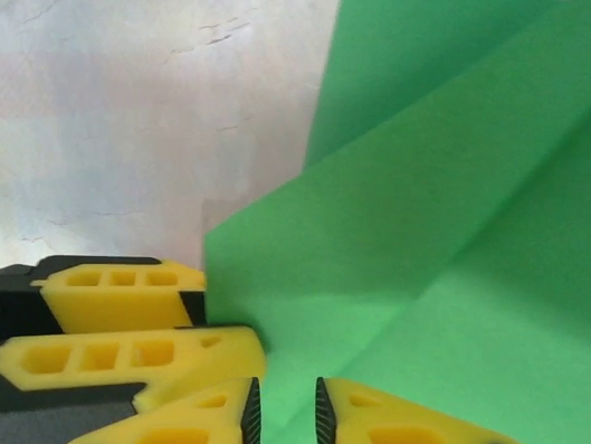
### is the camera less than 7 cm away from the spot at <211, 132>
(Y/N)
N

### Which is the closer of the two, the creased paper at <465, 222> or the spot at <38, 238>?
The creased paper at <465, 222>, it seems.

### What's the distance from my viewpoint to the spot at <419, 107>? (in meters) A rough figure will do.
About 0.10 m from the camera.

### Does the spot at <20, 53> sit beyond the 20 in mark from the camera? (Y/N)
N

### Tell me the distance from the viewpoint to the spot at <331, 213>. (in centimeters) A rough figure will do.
Looks like 11 cm.

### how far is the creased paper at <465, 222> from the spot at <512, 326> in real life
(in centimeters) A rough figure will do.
roughly 3 cm

